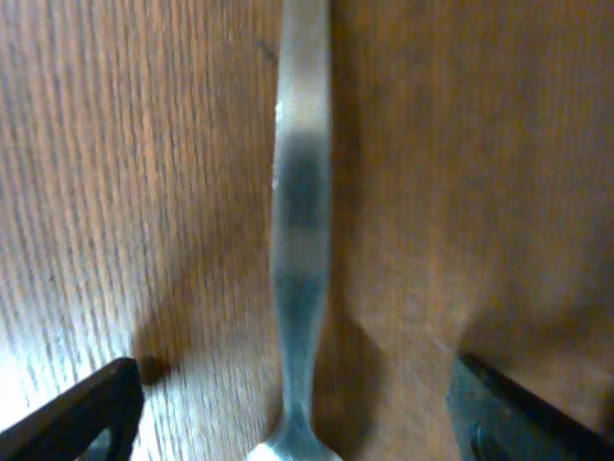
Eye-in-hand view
Distance of the spot at x=248, y=118 from the lens?
(A) 6cm
(B) 8cm
(B) 8cm
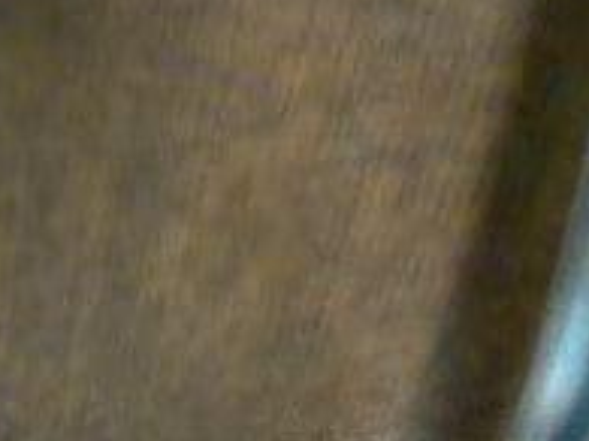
Distance of the spot at x=125, y=360 from the lens?
(A) 9cm
(B) 3cm
(C) 2cm
(D) 5cm
(A) 9cm
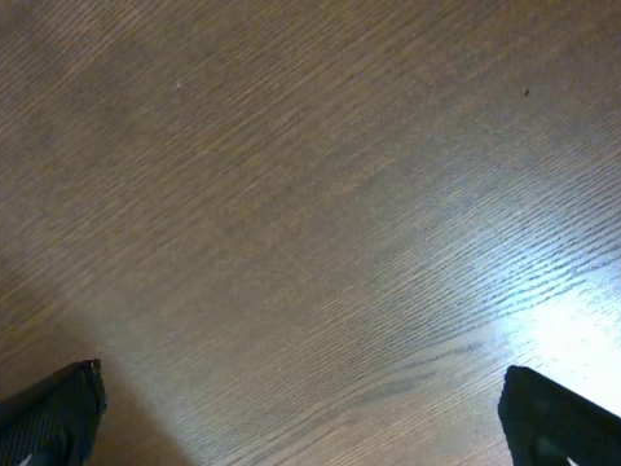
Distance of the spot at x=202, y=338 from the lens?
(A) 38cm
(B) 26cm
(B) 26cm
